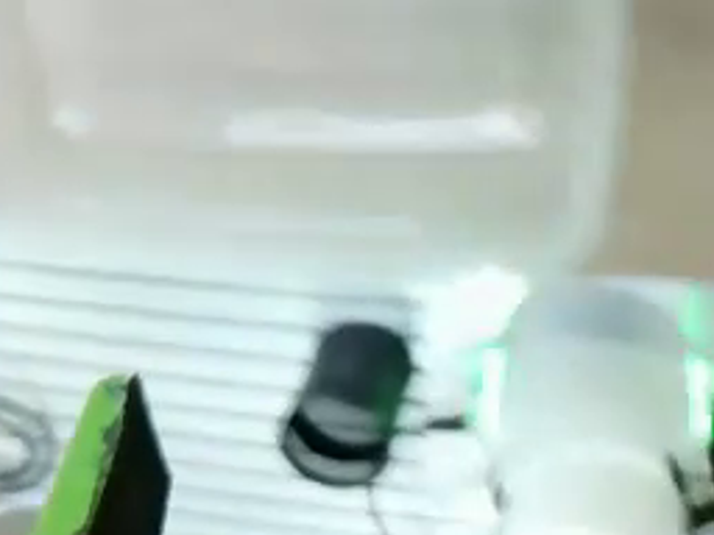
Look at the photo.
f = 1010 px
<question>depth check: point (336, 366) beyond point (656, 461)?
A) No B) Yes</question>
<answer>B</answer>
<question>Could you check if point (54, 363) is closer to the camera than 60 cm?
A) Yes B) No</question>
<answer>B</answer>
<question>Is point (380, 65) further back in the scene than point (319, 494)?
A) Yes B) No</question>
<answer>B</answer>
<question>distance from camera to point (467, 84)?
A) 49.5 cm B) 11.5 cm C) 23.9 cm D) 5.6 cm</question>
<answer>A</answer>
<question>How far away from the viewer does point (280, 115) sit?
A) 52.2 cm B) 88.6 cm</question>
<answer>A</answer>
